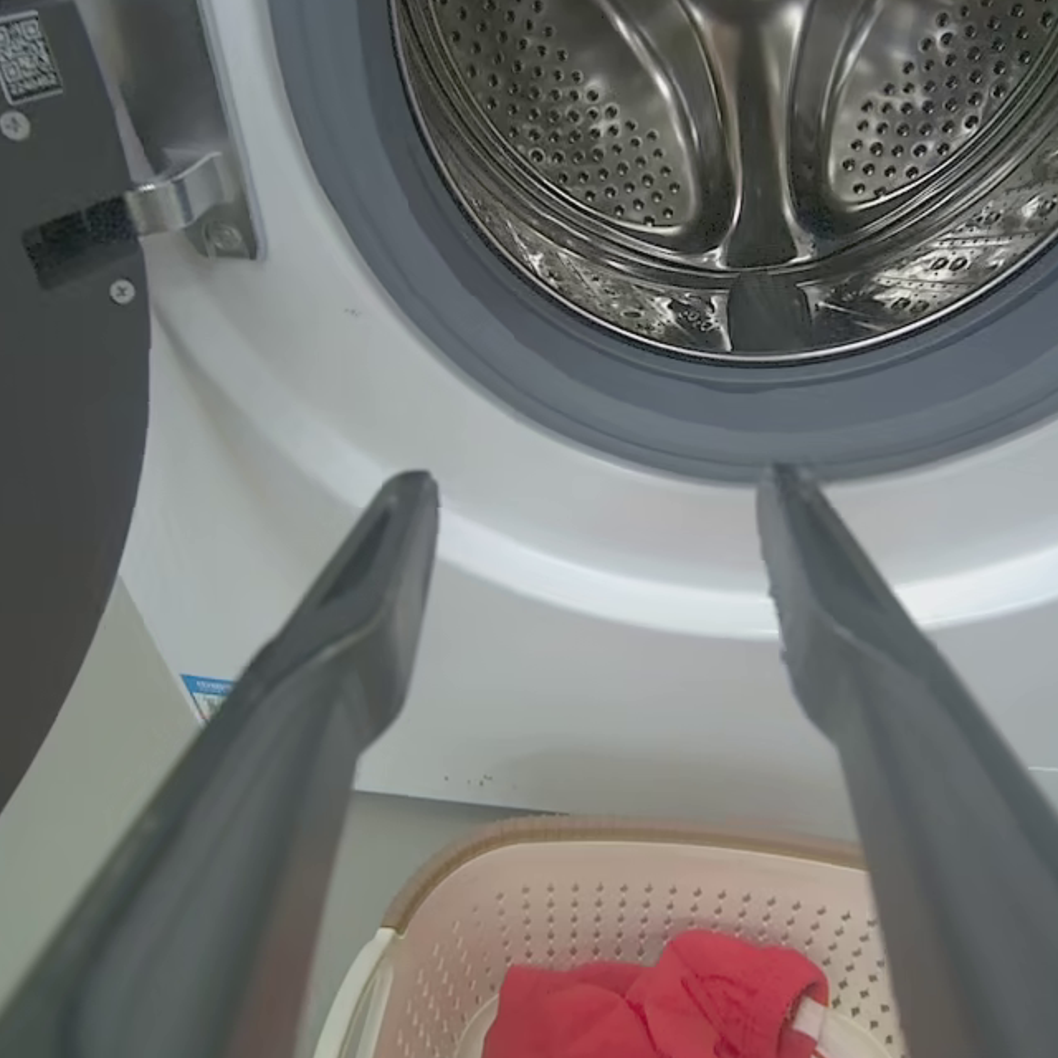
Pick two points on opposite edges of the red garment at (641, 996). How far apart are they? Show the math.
Physical span ≈ 17.6 cm
Endpoints: (500, 996), (827, 996)
Span in the image = 827 − 500 = 327 px
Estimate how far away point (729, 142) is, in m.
0.638
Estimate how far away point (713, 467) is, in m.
0.359
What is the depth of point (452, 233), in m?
0.329
